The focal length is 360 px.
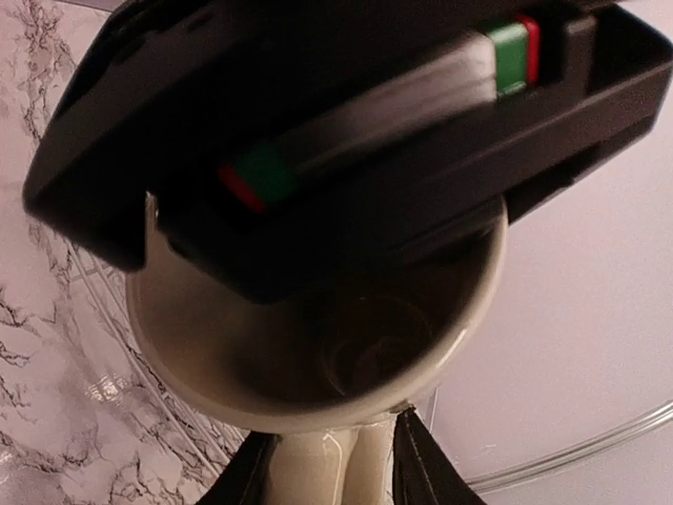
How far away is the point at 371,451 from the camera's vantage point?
0.078 m

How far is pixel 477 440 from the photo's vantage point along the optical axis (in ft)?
2.123

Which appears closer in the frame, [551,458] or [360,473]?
[360,473]

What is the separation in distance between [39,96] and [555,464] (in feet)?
3.411

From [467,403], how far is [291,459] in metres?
0.677

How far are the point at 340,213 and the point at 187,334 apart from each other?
0.216ft

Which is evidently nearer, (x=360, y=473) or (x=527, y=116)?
(x=527, y=116)

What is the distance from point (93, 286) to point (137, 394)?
9.2 centimetres

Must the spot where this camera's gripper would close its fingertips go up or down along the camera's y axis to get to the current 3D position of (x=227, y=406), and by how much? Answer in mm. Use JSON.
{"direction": "up", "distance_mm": 23}

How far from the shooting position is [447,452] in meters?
0.678

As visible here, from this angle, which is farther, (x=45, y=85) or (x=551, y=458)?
(x=551, y=458)

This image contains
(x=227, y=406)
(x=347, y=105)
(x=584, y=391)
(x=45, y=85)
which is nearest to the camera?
(x=347, y=105)

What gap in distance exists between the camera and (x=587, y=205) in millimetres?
476

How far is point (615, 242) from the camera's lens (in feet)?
1.546

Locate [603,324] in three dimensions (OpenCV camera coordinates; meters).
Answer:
(0.492, 0.133, 0.509)

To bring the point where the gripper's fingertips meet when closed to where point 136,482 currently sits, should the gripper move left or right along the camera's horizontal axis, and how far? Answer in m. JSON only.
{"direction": "left", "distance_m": 0.139}

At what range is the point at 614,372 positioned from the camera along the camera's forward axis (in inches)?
20.37

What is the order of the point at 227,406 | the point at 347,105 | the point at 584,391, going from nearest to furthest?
1. the point at 347,105
2. the point at 227,406
3. the point at 584,391

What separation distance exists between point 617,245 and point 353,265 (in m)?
0.646

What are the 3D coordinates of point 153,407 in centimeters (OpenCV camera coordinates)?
(-13.8, 12.4, 24.4)

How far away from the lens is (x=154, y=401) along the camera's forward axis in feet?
0.815

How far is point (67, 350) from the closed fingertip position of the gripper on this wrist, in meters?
0.220

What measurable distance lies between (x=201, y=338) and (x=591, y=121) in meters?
0.090

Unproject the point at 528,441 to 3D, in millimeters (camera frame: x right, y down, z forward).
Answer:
(424, 404, 611)

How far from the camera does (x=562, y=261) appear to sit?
51.3 cm

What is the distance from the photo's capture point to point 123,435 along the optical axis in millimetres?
212

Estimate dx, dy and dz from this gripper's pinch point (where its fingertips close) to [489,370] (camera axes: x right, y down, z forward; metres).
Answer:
(0.299, 0.172, 0.508)
